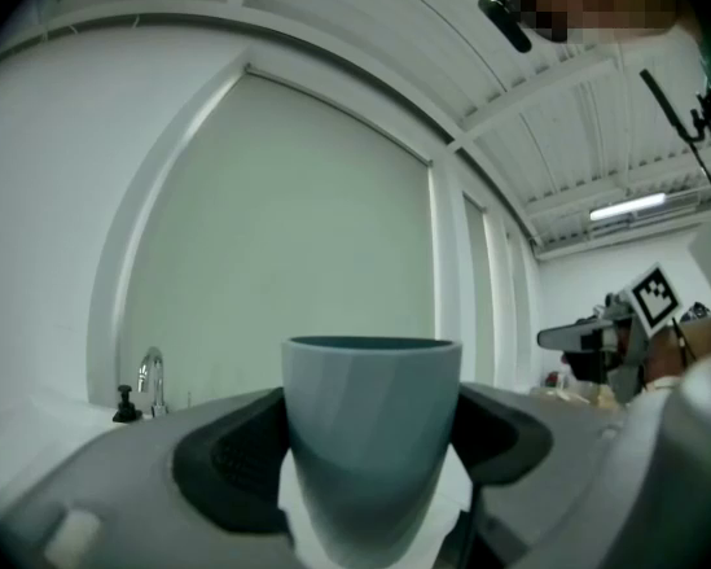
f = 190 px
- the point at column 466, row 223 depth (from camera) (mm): 1442
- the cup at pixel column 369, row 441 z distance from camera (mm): 60
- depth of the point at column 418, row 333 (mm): 1116
